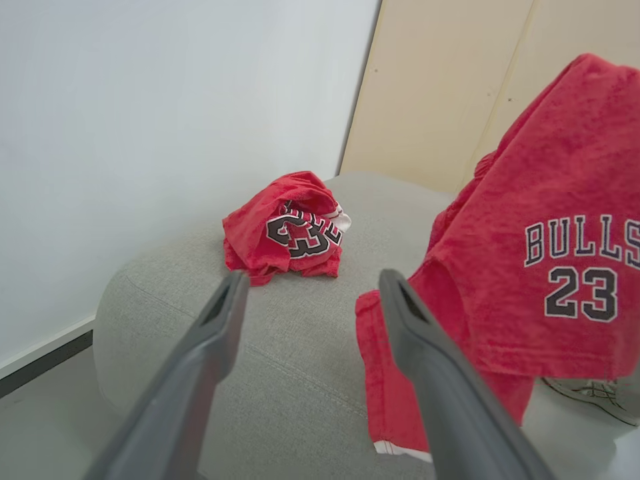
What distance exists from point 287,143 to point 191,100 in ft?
1.58

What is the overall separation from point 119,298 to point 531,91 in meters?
1.34

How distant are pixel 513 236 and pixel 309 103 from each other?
1.12 m

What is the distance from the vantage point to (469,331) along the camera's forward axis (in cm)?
21.5

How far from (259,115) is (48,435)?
89.2 centimetres

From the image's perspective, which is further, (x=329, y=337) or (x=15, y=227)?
(x=15, y=227)

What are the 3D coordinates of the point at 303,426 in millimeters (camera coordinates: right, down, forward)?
(-18, 195, 329)

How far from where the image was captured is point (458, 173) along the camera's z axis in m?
1.30

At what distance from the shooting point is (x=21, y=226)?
19.22 inches

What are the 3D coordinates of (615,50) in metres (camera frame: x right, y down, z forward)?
(0.900, -0.579, 0.992)

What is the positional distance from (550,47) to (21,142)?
1415 mm

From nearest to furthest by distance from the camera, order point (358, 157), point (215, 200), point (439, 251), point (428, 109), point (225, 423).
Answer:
1. point (439, 251)
2. point (225, 423)
3. point (215, 200)
4. point (428, 109)
5. point (358, 157)

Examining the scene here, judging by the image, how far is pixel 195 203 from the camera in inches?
33.59

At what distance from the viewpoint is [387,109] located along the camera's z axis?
134.9 cm

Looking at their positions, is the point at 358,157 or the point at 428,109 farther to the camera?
the point at 358,157

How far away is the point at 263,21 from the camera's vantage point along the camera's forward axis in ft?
2.76

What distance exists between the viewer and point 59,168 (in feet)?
1.69

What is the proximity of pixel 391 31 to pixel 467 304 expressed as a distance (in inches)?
52.84

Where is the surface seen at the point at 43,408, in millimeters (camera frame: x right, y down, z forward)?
(-504, 307, 537)

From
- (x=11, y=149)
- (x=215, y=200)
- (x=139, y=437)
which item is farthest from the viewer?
(x=215, y=200)

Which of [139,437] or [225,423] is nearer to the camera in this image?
[139,437]

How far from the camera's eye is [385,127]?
137.2 centimetres

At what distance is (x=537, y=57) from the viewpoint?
1.09 metres
